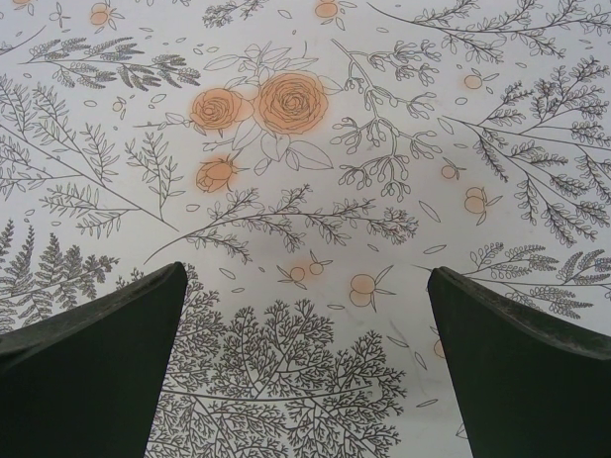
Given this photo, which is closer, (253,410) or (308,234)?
(253,410)

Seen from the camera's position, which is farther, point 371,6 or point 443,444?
point 371,6

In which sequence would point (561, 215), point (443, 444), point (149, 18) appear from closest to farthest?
point (443, 444), point (561, 215), point (149, 18)

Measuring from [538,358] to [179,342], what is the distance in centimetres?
14.6

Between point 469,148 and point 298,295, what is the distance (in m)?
0.111

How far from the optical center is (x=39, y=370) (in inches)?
2.79

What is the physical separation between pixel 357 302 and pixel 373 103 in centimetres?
10.4

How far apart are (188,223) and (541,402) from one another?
16.1 cm

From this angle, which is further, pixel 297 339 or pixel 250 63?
pixel 250 63

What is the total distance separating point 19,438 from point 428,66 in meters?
0.220

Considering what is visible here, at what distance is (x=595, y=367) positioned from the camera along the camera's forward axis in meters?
0.063

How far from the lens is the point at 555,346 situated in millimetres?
74

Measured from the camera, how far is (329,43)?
0.715 ft

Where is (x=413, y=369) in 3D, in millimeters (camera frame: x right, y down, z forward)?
(46, 60, 165)

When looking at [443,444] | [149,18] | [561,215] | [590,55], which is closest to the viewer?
[443,444]

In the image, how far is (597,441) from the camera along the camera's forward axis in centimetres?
6.5

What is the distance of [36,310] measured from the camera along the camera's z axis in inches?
7.36

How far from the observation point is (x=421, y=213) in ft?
0.607

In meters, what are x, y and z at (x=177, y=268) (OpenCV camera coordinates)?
(-0.048, 0.015, 0.146)

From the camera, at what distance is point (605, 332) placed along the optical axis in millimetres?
163

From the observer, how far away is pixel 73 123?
0.710 feet

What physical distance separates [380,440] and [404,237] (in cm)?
8.7

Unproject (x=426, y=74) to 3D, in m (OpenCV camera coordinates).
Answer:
(0.065, -0.083, 0.207)
